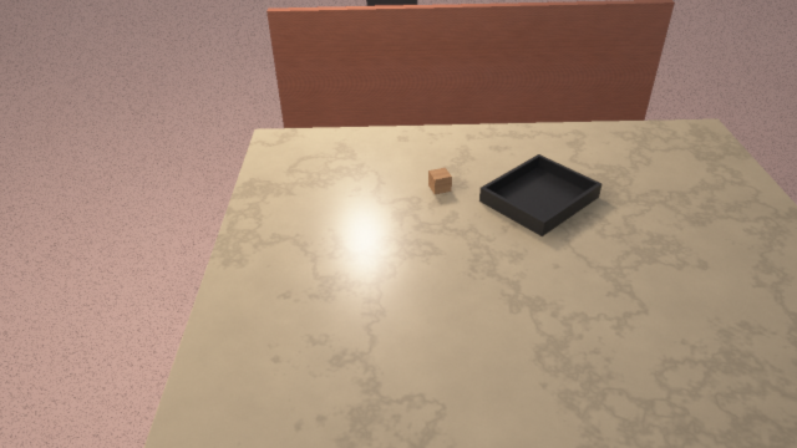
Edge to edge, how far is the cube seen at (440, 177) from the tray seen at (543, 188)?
About 4.7 centimeters.
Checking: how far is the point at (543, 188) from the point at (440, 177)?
About 15.7 centimeters.
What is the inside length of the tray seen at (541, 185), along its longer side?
About 12.6 centimeters.
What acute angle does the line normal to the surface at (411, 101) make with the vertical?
About 90 degrees.
